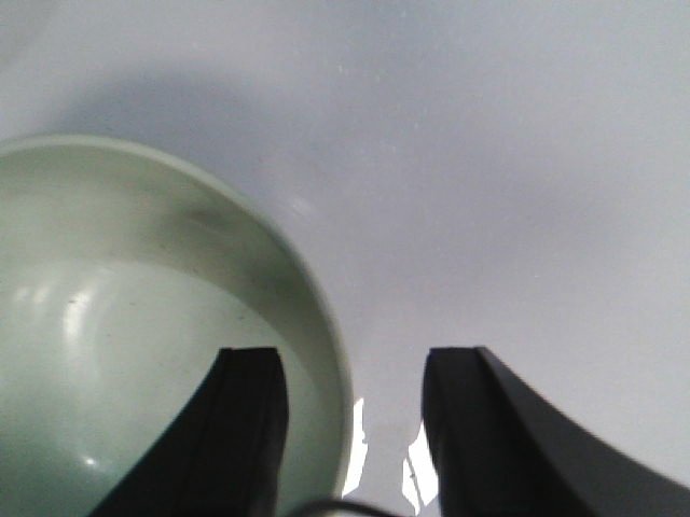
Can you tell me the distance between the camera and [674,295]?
17.6 cm

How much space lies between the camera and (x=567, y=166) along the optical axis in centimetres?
17.5

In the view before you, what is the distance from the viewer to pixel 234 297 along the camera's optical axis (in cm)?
17.1

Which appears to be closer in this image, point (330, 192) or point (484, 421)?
point (484, 421)

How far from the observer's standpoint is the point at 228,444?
0.08m

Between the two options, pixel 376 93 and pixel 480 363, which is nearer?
pixel 480 363

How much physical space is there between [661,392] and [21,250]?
20.7 centimetres

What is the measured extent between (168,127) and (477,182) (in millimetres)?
106

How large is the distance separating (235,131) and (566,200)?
11.2 centimetres

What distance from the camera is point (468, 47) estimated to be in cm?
17.4

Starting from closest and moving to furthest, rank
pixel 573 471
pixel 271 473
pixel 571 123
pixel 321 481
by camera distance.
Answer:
1. pixel 573 471
2. pixel 271 473
3. pixel 321 481
4. pixel 571 123

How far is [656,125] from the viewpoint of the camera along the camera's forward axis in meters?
0.17

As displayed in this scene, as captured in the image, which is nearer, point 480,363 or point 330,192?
point 480,363

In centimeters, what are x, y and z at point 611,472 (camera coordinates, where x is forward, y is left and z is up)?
(7.0, -3.5, -2.9)

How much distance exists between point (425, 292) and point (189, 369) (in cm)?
8.3

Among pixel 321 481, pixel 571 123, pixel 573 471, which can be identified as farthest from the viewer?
pixel 571 123

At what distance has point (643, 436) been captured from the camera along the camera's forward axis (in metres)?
0.18

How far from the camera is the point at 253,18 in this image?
17.7cm

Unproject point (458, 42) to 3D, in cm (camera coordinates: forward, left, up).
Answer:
(17.4, -3.8, 6.6)

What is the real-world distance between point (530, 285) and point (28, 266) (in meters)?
0.16

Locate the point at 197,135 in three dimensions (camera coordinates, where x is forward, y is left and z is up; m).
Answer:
(0.181, 0.049, 0.038)

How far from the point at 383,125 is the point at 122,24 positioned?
0.09 m

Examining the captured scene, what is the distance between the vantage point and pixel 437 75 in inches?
6.90
